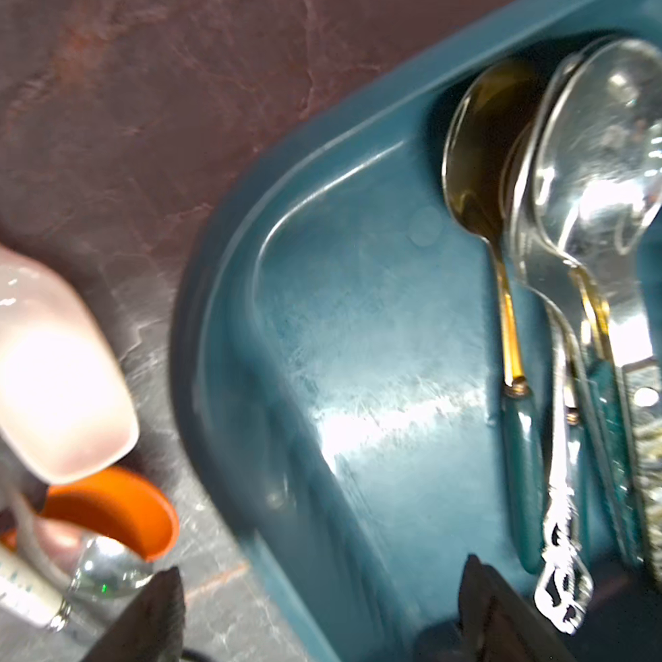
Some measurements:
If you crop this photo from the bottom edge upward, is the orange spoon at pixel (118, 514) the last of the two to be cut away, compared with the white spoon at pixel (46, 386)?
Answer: no
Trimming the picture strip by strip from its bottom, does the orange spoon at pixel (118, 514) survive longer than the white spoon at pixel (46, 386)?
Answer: no
